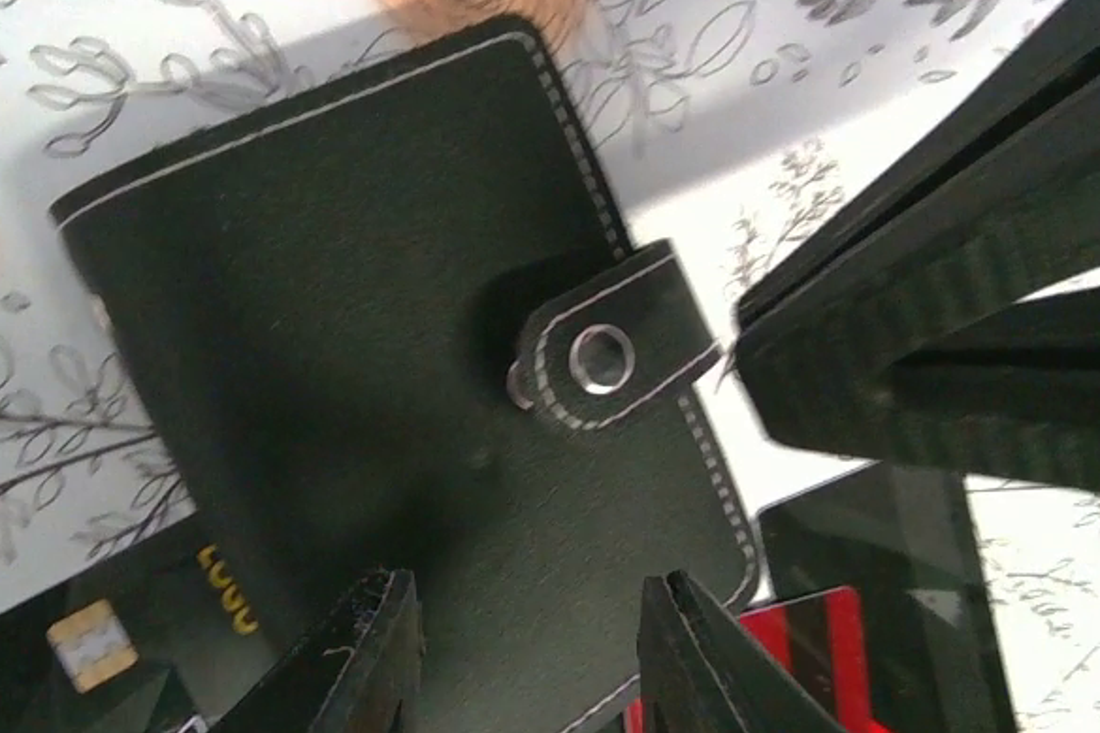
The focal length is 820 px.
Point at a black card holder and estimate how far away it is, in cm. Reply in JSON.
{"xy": [417, 351], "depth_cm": 11.8}
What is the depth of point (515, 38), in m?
0.125
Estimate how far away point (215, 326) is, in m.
0.110
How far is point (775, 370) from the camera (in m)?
0.091
